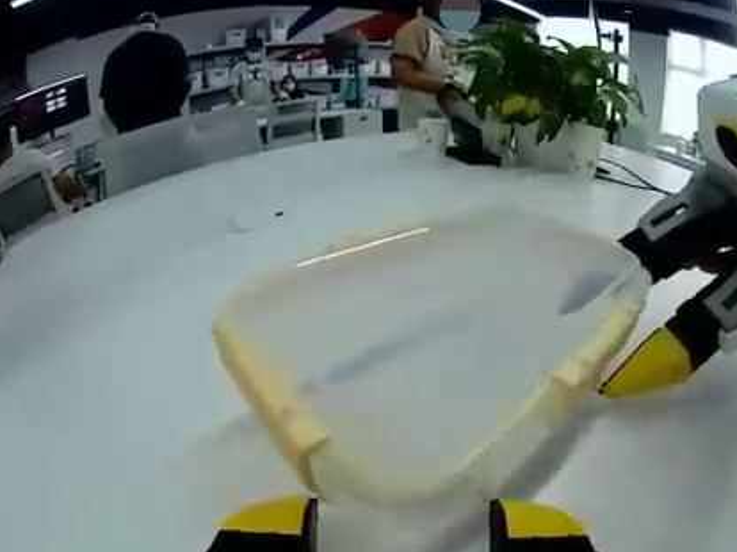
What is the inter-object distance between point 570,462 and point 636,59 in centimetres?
639.5

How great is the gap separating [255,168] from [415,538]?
0.753m

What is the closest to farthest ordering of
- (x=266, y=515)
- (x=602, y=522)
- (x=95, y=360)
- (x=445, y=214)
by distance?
(x=266, y=515) < (x=602, y=522) < (x=95, y=360) < (x=445, y=214)

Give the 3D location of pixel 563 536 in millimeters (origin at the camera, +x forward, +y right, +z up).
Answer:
(66, 47, -62)

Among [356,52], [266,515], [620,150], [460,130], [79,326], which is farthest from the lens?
[356,52]

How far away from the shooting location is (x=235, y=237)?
387 millimetres

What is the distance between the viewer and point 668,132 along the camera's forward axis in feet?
12.590

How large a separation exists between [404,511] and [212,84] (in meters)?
5.942

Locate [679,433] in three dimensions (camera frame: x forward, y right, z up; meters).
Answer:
(0.133, 0.162, -0.077)

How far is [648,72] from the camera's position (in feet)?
12.511

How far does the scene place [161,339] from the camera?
23.2 centimetres

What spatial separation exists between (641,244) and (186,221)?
0.497 meters

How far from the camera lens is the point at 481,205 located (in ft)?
1.476

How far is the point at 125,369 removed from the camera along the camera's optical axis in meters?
0.205

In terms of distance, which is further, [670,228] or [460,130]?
[460,130]

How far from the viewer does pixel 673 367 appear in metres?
0.120

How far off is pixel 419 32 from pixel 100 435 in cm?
170.2

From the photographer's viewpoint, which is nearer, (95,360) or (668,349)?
(668,349)

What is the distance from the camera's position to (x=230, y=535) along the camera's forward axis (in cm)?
7.3

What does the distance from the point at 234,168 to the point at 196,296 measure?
594 millimetres

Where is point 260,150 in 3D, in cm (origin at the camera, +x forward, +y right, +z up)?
(102.5, -31.5, 36.9)

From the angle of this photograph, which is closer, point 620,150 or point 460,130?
point 460,130

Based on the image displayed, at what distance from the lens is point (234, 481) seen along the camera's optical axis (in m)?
0.136
